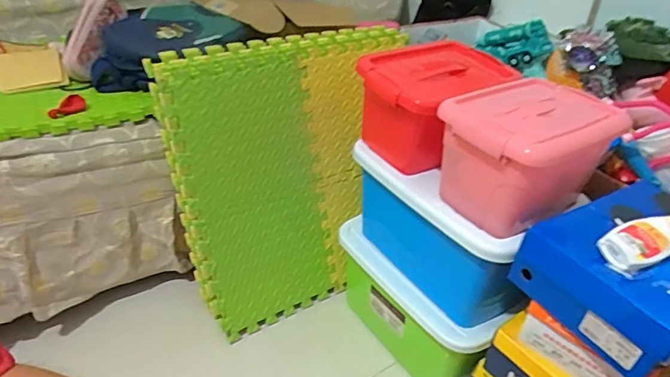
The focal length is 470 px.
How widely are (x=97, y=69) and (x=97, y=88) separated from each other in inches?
1.88

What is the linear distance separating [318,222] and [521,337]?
53.4 centimetres

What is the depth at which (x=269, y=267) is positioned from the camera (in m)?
1.071

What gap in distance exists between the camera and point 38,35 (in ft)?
4.720

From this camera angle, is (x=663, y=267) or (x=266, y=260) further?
(x=266, y=260)

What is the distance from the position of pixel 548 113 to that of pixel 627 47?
1.039 feet

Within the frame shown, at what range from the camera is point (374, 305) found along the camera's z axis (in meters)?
1.039

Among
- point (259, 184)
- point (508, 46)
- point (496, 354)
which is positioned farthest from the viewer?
point (508, 46)

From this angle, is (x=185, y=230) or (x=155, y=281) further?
(x=155, y=281)

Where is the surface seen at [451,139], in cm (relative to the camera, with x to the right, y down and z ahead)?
(17.6, -7.4, 70.4)

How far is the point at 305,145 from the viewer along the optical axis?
3.404 feet

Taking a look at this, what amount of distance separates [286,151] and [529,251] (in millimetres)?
550

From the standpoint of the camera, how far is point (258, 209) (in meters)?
1.020

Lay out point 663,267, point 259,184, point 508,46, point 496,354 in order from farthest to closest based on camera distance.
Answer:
1. point 508,46
2. point 259,184
3. point 496,354
4. point 663,267

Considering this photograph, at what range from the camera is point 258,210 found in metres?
1.020

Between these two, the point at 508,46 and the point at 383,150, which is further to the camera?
the point at 508,46

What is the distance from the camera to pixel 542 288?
0.672 meters

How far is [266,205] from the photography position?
103.1 cm

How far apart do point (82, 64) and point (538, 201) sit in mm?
1081

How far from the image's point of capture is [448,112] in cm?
69.9

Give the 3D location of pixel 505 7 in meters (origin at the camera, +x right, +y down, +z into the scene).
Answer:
(0.464, -0.492, 1.267)

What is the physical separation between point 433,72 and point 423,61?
43mm

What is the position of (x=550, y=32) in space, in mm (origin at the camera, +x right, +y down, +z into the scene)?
(543, -394, 1175)
